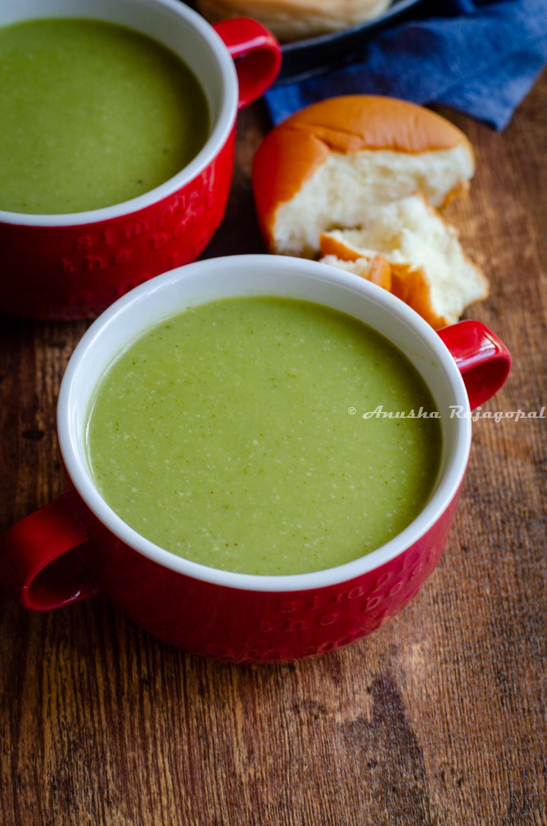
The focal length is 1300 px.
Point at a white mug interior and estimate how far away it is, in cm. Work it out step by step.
Pixel: (285, 285)
Endpoints: (67, 371), (467, 404)
Span in the image = sqrt((467 - 67)^2 + (404 - 371)^2) = 401 px
Actual span ≈ 11.3 cm
Depth = focal length * actual span / span in the image = 1300 * 11.3 / 401 = 36.6 cm
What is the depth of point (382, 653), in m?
0.38
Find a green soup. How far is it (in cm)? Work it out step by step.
Pixel: (263, 436)
Endpoints: (89, 424), (439, 449)
Span in the image = sqrt((439 - 89)^2 + (449 - 424)^2) = 351 px
Actual span ≈ 9.7 cm
Depth = focal length * actual span / span in the image = 1300 * 9.7 / 351 = 35.9 cm
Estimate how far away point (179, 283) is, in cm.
37.5
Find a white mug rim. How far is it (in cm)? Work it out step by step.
Pixel: (242, 578)
Endpoints: (57, 420), (467, 453)
Span in the image = sqrt((467 - 57)^2 + (453 - 420)^2) = 411 px
Actual span ≈ 10.6 cm
Depth = focal length * actual span / span in the image = 1300 * 10.6 / 411 = 33.5 cm
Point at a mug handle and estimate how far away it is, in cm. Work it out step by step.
Pixel: (250, 55)
Endpoints: (240, 17), (262, 93)
Span in the image = sqrt((262 - 240)^2 + (93 - 17)^2) = 79 px
Actual span ≈ 2.7 cm
Depth = focal length * actual span / span in the image = 1300 * 2.7 / 79 = 44.4 cm
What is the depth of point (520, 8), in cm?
50.5
